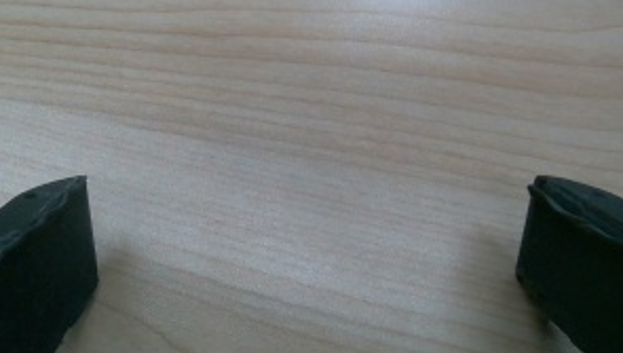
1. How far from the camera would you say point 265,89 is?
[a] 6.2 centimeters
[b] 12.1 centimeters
b
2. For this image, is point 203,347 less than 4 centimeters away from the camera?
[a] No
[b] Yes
a
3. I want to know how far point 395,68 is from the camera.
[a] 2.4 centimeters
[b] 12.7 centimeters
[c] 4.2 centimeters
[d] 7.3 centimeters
b
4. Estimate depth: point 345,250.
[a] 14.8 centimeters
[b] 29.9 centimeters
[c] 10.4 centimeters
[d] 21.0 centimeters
c
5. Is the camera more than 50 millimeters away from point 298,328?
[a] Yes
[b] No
a
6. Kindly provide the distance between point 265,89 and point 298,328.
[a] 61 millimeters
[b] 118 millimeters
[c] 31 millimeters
a
